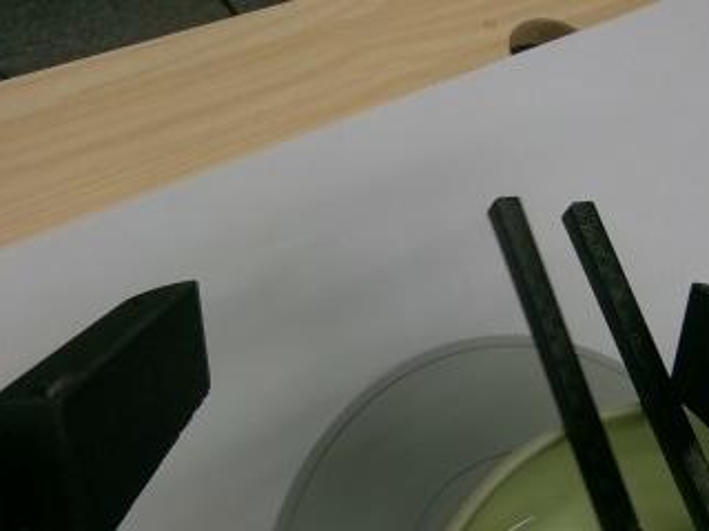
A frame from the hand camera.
Q1. Which is the more faraway one, the point at (286,169) or the point at (355,430)? Format: JSON
A1. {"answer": "point at (286,169)"}

Q2. Measure the point at (309,109) to the point at (444,186), straight line. Report lengths in centimetres. Format: JSON
A2. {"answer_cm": 7.8}

Q3. What is the distance between the point at (240,304) and the point at (355,430), measured point to point? Report lengths in centimetres. Format: JSON
A3. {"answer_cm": 5.8}

Q4. Which has the larger depth value, the point at (240,304) or the point at (120,198)? Format: JSON
A4. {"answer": "point at (120,198)"}

Q5. How far does the camera sit from the point at (58,487)? Report lengths in centimetres. Format: JSON
A5. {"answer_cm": 5.7}

Q6. Of the two, the point at (309,109) and the point at (444,186), which one is farther back? Format: JSON
A6. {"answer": "point at (309,109)"}

